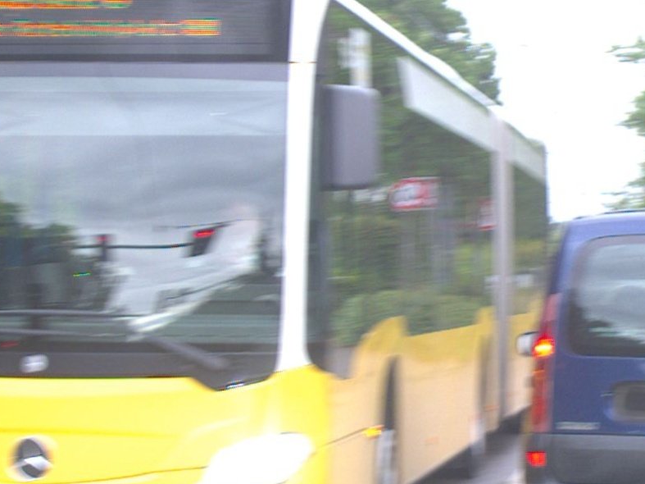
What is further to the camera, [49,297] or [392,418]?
[392,418]

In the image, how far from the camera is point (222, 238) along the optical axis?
535 inches

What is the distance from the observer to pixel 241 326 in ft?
40.5

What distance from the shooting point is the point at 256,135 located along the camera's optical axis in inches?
561

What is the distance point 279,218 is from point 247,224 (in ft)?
0.67

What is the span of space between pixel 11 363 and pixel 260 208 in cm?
163

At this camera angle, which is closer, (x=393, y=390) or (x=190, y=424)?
(x=190, y=424)

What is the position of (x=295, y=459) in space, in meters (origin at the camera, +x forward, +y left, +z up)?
(12.24, 0.12, -0.94)

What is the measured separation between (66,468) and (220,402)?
29.4 inches

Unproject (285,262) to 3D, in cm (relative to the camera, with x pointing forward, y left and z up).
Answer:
(1341, 17, -10)

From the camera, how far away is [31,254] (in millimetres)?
14385

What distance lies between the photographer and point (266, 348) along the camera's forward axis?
12269 millimetres

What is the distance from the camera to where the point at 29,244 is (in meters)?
14.3

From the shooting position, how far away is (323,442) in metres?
12.4

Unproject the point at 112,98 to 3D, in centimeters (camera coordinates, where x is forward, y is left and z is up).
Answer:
(1282, 96, 65)

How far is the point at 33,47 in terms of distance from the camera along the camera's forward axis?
41.2ft

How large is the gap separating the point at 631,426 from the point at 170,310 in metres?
2.29

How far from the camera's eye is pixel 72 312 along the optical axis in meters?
12.7

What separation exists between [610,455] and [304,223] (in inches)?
77.2

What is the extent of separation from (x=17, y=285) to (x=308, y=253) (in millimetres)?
2401
